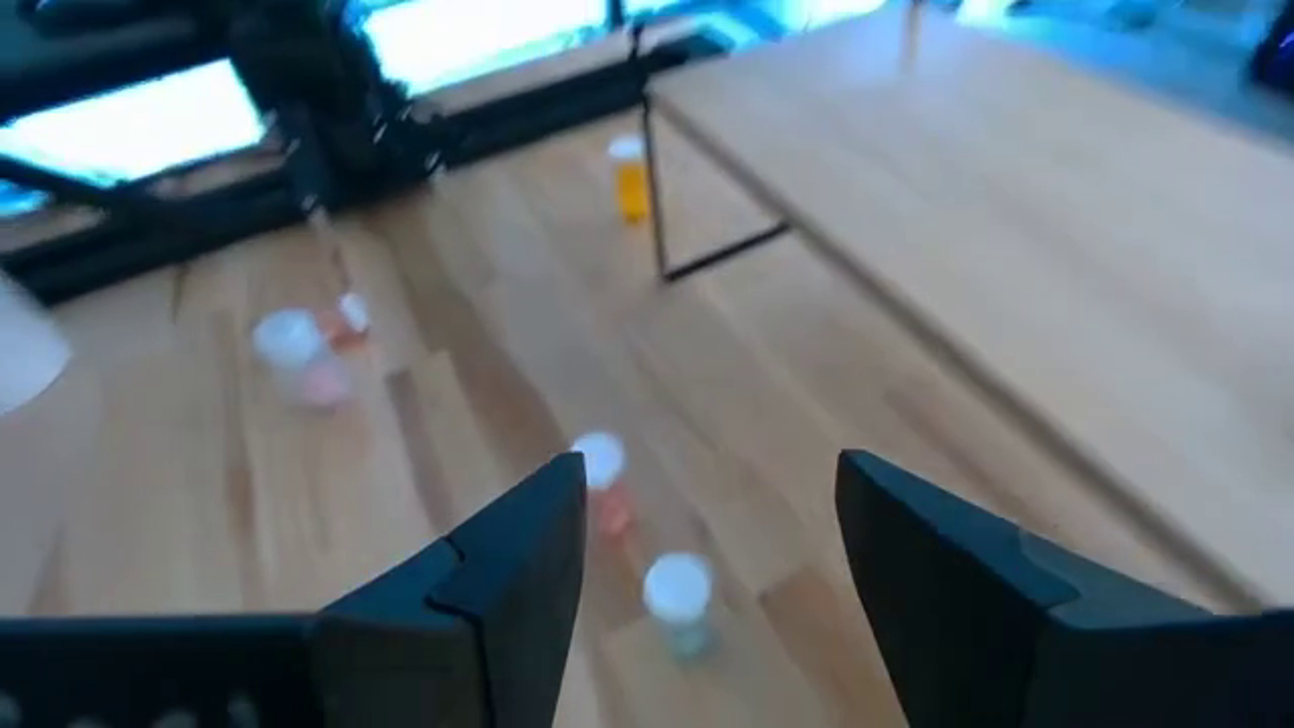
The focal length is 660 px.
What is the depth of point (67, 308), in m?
0.52
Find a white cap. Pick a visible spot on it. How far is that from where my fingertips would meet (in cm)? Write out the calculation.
Where the fingertips would meet: pixel (724, 477), depth ≈ 10.9 cm
White cap: pixel (676, 585), depth ≈ 26.3 cm
Ahead = object depth - fingertip depth = 26.3 - 10.9 = 15.4 cm
Right of the fingertips ≈ -0.4 cm
Down from the fingertips ≈ 7.0 cm
Total distance = √(ahead² + right² + down²) = √(15.4² + (-0.4)² + 7.0²) = 16.9 cm
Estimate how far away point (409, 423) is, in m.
0.41
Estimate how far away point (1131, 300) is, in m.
0.23
